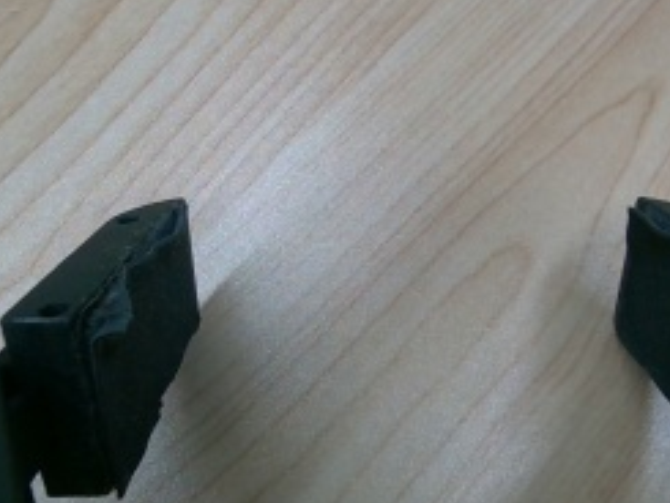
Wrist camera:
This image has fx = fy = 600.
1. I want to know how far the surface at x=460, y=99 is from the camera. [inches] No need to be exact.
5 in
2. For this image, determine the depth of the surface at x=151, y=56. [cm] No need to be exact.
13 cm
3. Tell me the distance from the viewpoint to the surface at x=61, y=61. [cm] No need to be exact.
13 cm
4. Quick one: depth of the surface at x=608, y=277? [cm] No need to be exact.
11 cm
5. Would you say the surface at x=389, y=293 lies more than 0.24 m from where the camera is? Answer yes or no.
No
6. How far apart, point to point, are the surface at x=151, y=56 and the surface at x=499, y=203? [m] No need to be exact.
0.08 m
